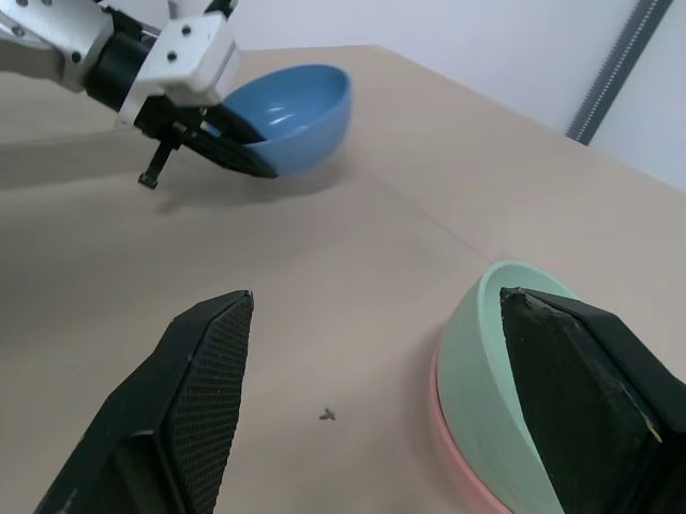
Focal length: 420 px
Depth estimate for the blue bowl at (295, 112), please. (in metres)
0.414 meters
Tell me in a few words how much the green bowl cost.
Can't tell from the photo
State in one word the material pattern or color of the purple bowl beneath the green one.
Pink
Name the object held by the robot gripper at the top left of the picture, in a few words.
A blue bowl
